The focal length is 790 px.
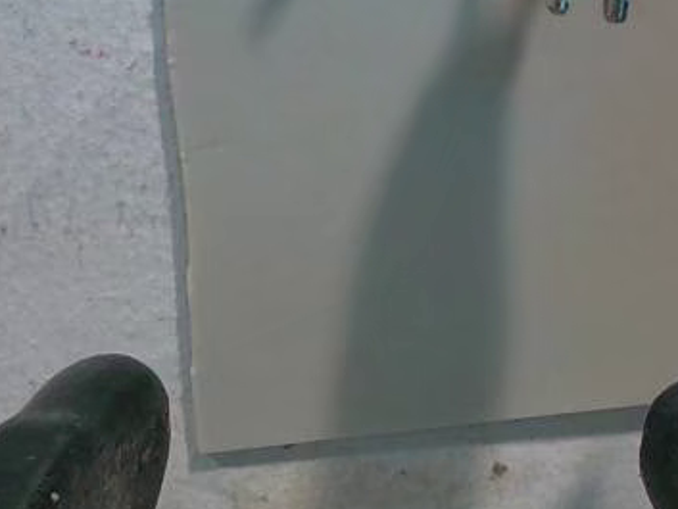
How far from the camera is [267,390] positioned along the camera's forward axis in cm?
21.3

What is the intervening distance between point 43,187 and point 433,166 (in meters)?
0.097

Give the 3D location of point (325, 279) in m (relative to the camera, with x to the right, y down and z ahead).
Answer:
(-0.003, 0.007, 0.209)

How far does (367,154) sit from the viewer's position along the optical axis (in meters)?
0.203

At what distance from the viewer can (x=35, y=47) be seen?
18.6 cm

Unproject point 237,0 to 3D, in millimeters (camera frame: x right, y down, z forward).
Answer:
(-24, -59, 191)

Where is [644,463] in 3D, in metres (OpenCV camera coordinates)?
(0.040, 0.027, 0.100)

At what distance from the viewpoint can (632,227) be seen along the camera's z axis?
8.70 inches

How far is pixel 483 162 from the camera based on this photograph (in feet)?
0.687

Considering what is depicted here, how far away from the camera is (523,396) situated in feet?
0.745

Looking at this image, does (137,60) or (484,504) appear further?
(484,504)

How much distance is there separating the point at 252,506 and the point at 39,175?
0.349 ft

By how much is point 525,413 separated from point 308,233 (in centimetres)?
8.6

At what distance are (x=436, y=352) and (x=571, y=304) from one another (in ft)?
0.136

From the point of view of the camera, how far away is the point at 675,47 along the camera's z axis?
211 millimetres

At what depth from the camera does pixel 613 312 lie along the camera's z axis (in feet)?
0.741

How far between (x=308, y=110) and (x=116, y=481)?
5.23 inches

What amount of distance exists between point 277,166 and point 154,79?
0.116 feet

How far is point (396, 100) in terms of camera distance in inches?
7.95
